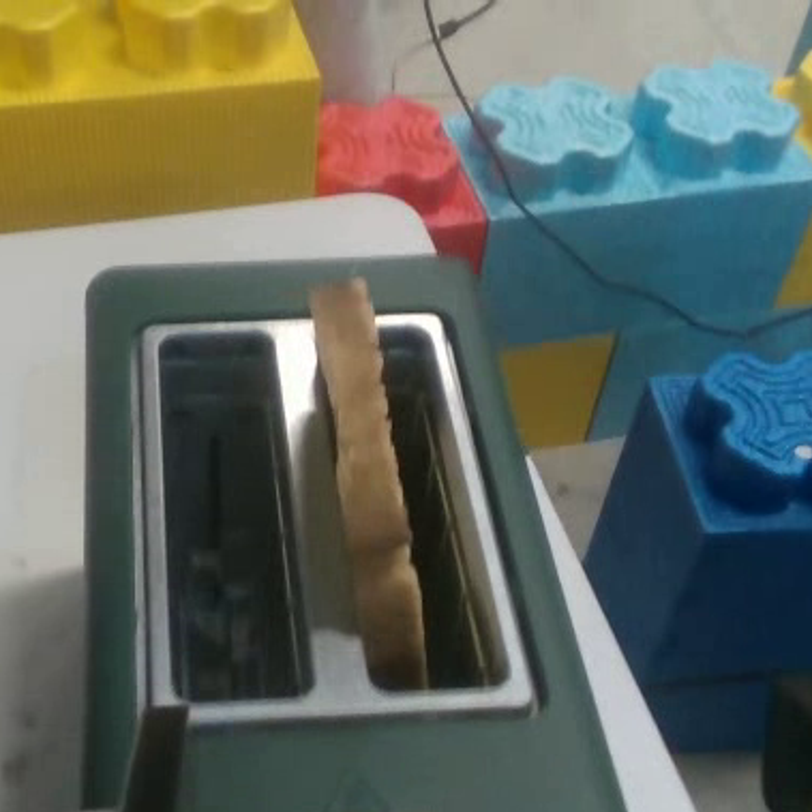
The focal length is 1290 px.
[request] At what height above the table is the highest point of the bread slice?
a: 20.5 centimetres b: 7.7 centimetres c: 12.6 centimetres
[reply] a
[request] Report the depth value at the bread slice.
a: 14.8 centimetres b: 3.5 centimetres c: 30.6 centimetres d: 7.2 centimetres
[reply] c
